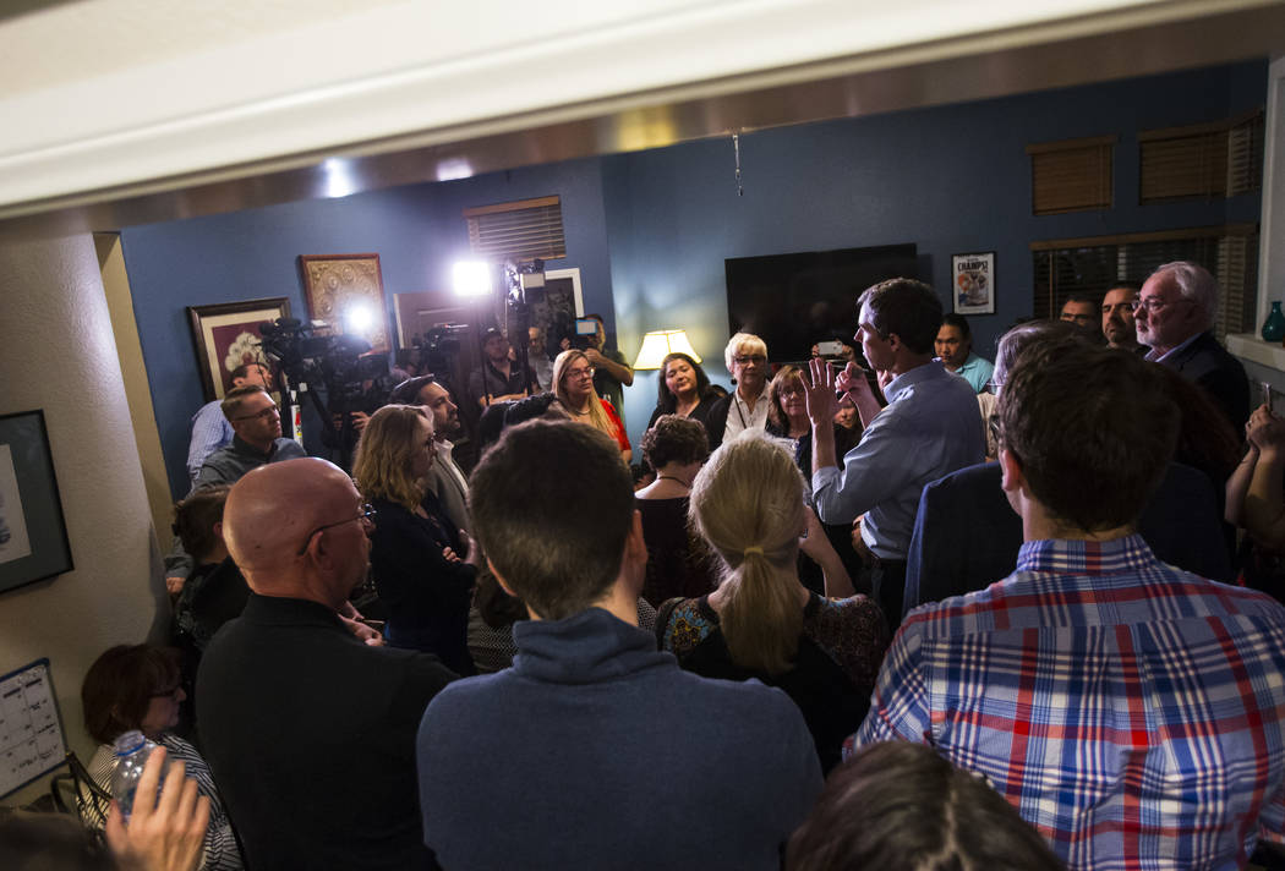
**Question:** Depth estimate for pixel 982,717, please. Answer in feet. Roughly is fine. Number only.
**Answer:** 5

**Question:** Depth estimate for the man wearing glasses at 1191,335, please. Answer in feet. Roughly is fine. Number only.
**Answer:** 10

**Question:** Depth estimate for the plastic water bottle at 131,767, please. Answer in feet. Roughly is fine. Number only.
**Answer:** 5

